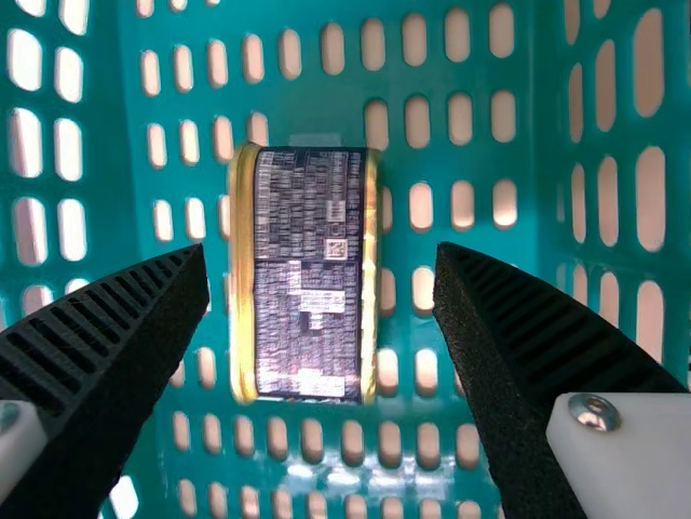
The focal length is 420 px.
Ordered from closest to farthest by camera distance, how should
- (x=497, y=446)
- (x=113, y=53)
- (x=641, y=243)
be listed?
(x=497, y=446)
(x=641, y=243)
(x=113, y=53)

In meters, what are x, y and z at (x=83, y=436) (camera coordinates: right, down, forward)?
(-0.046, 0.032, 0.074)

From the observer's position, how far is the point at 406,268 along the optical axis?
0.194 metres

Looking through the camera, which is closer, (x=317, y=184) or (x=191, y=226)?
(x=317, y=184)

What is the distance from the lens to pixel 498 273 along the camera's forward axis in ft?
0.372

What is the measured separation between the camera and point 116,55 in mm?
201

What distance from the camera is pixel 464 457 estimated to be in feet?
0.651

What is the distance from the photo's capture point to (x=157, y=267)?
117mm

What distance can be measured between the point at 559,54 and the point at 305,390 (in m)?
0.159

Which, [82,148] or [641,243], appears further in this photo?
[82,148]

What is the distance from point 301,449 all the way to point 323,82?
0.178m

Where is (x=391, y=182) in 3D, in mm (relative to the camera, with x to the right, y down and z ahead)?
(21, -32, 191)

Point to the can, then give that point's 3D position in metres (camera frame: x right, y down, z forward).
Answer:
[312,292], at (-0.011, 0.013, 0.144)

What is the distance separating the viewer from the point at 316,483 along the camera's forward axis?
212 mm

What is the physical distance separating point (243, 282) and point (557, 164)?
0.429 ft

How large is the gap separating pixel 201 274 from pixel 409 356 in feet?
0.357

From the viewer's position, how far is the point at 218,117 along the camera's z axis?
0.201 metres

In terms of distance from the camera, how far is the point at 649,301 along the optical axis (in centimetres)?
12.2
